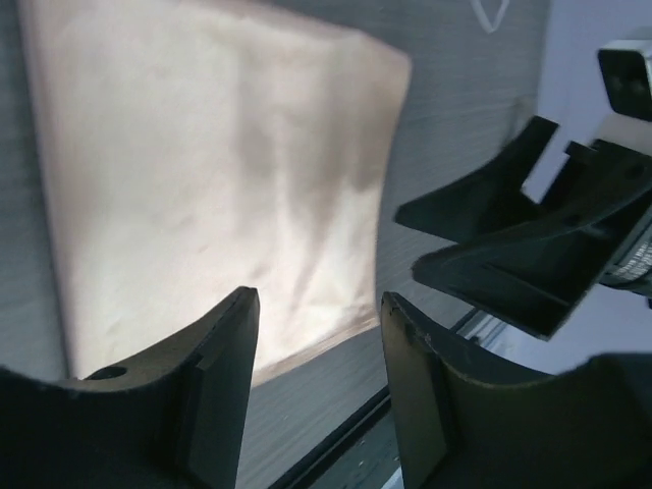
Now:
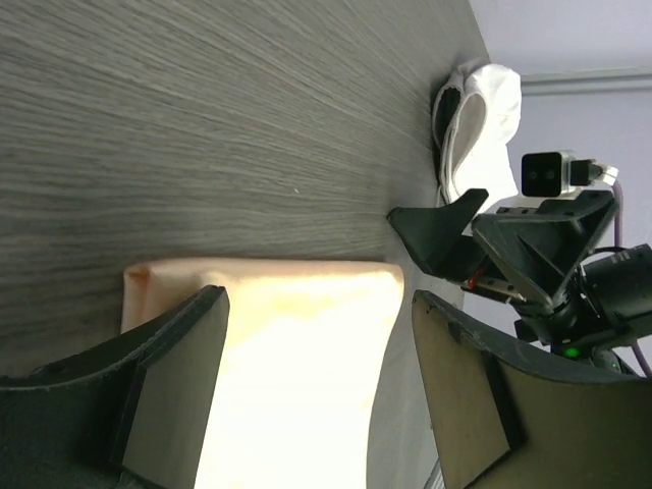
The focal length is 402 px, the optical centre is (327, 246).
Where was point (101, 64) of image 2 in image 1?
out of view
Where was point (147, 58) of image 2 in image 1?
out of view
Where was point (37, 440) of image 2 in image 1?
on the gripper
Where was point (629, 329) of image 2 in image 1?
out of view
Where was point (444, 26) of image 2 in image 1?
out of view
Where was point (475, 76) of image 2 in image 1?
out of view
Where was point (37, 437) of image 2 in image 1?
on the gripper
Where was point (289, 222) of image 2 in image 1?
out of view
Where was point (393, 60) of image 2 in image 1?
out of view
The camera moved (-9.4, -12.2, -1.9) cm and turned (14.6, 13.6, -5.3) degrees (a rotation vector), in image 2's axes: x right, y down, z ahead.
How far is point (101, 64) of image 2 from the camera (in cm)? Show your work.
Same point in image 1: out of view, so can't triangulate
Depth by eye: about 12.0 cm
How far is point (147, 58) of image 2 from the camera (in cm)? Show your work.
Same point in image 1: out of view, so can't triangulate
Depth by eye: about 13.3 cm
